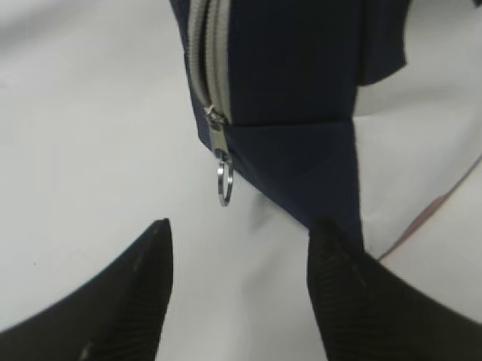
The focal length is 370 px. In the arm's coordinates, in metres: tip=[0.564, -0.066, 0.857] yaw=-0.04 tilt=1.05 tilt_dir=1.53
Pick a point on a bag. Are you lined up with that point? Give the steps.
Bag: at (276, 68)
Spot straight below the gripper: (238, 317)
Offset right in the picture ≈ 0.014 m
Offset up in the picture ≈ 0.053 m
Picture right, in the arm's axes = (cos(yaw), sin(yaw)) = (cos(-0.04), sin(-0.04)) = (0.999, -0.040)
Picture up, in the arm's axes = (-sin(yaw), cos(yaw)) = (0.040, 0.999)
Move = offset right × picture right + offset up × picture up = 0.014 × (0.999, -0.040) + 0.053 × (0.040, 0.999) = (0.016, 0.052) m
Goal = tip + move = (0.564, -0.066) + (0.016, 0.052) = (0.580, -0.014) m
Distance to move = √(0.016² + 0.052²) = 0.054 m
Lined up (within 0.02 m)? 0.054 ≥ 0.02, so no
